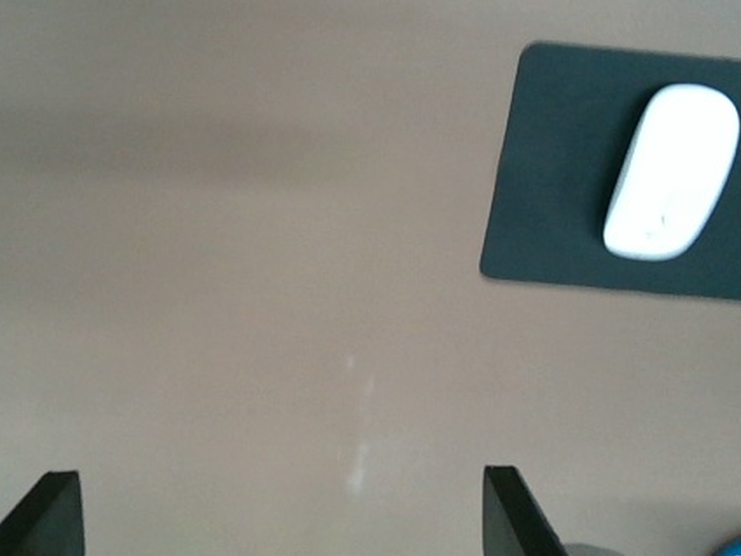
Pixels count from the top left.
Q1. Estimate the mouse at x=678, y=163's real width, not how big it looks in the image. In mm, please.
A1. ~60mm

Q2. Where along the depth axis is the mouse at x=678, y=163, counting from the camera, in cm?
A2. ~39.7cm

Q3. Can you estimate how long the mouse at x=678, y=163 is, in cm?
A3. ~11.3cm

